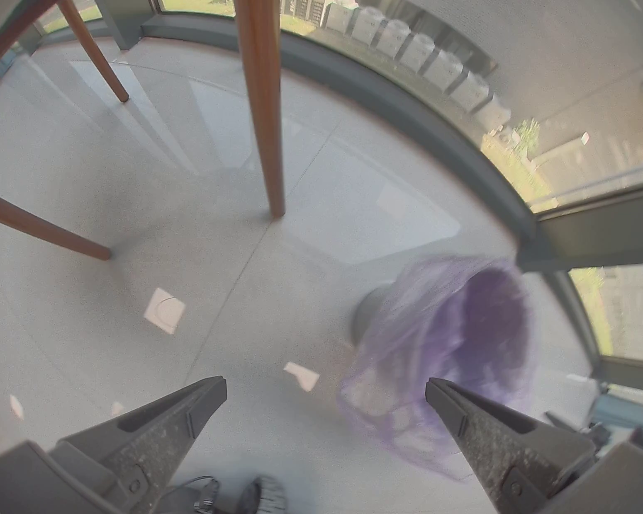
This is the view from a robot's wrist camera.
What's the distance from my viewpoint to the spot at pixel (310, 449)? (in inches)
Approx. 14.1 inches
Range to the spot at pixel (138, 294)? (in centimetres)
Approx. 33.6 centimetres
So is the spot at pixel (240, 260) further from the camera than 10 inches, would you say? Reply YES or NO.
YES
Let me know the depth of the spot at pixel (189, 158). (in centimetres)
Approx. 38.8 centimetres
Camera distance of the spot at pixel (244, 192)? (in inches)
Approx. 15.8 inches
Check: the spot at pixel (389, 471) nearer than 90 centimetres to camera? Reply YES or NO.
YES
